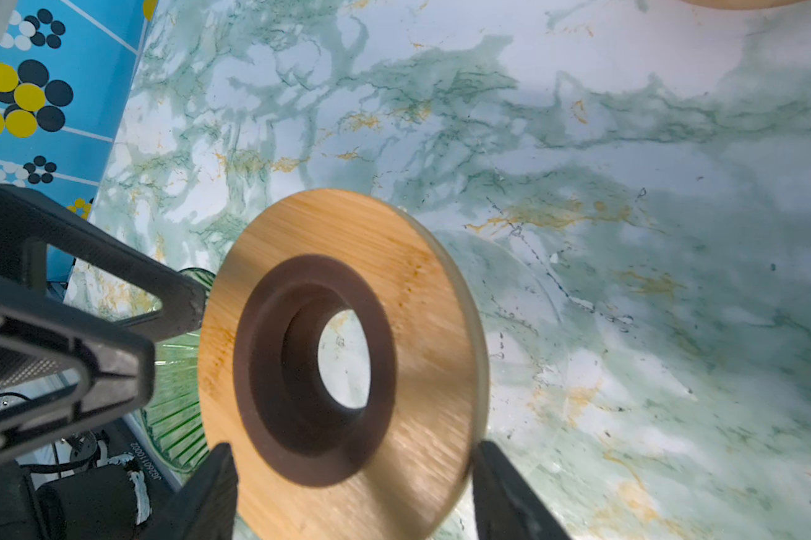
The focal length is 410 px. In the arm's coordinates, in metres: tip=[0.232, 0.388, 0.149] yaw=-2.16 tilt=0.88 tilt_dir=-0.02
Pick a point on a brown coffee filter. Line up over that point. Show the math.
Brown coffee filter: pixel (353, 480)
Spot straight below the gripper: (377, 449)
Offset right in the picture ≈ -0.008 m
Offset up in the picture ≈ -0.008 m
Picture right, in the arm's axes = (cos(yaw), sin(yaw)) = (cos(-2.16), sin(-2.16)) = (-0.556, -0.831)
Picture up, in the arm's axes = (-sin(yaw), cos(yaw)) = (0.831, -0.556)
Move = offset right × picture right + offset up × picture up = -0.008 × (-0.556, -0.831) + (-0.008) × (0.831, -0.556) = (-0.002, 0.011) m
Goal = tip + move = (0.232, 0.388) + (-0.002, 0.011) = (0.230, 0.399) m
Distance to move = √((-0.002)² + 0.011²) = 0.011 m
Lined up before moving (within 0.02 m)? 0.011 < 0.02, so yes
